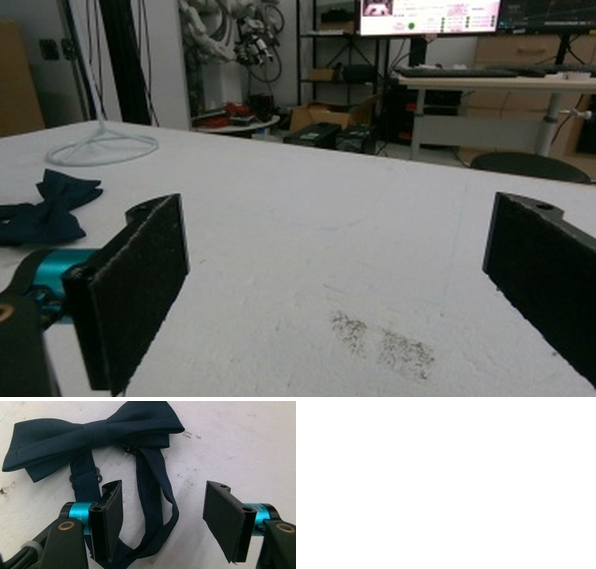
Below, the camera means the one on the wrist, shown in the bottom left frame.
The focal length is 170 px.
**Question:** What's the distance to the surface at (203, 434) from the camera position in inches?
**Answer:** about 5.5 inches

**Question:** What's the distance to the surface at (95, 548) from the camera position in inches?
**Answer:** about 2.8 inches

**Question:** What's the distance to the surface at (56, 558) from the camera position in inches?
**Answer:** about 2.0 inches

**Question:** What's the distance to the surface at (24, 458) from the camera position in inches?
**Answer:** about 4.2 inches

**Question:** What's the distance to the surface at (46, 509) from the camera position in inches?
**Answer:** about 4.9 inches

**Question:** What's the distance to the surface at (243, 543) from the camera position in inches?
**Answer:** about 2.8 inches

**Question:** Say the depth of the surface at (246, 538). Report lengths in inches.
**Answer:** about 2.7 inches

